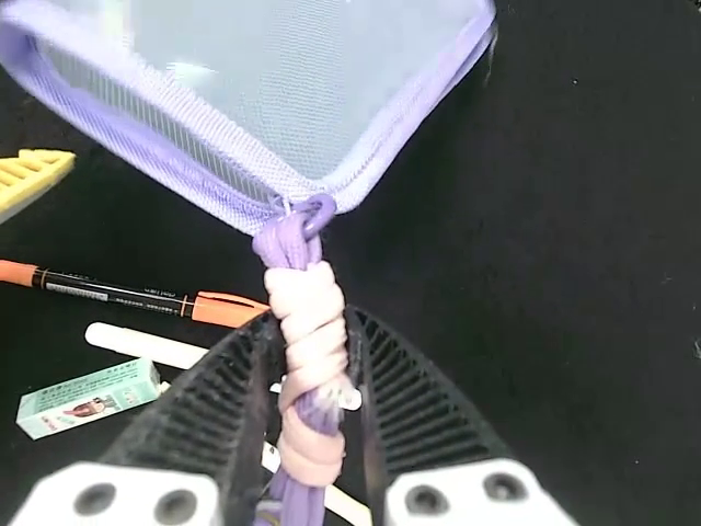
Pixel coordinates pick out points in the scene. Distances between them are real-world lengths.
Q1. Estimate the distance that separates the spot at pixel (167, 193) and the spot at pixel (323, 420).
A1. Just about 7.2 inches.

Q2. Quick one: depth of the spot at pixel (65, 155)?
A2. 6.4 inches or so.

Q3. Any idea how far the spot at pixel (323, 465) is from the spot at pixel (618, 329)?
A3. I'd say 10.1 inches.

Q4. Estimate the distance from the camera to the spot at pixel (161, 349).
A4. About 9.6 inches from the camera.

Q5. Quick one: the spot at pixel (323, 465) or the spot at pixel (618, 329), which is farther out from the camera?
A5. The spot at pixel (618, 329) is more distant.

Q6. So how far away from us is the spot at pixel (167, 193) in this picture?
A6. Around 10.2 inches.

Q7. I need the actual distance from the spot at pixel (553, 306) to the spot at pixel (65, 155), not the on-screen one.
A7. Straight line: 10.3 inches.

Q8. For my depth test, please say which of the spot at pixel (323, 420) and the spot at pixel (553, 306) is the farther object.
A8. The spot at pixel (553, 306), it's more distant.

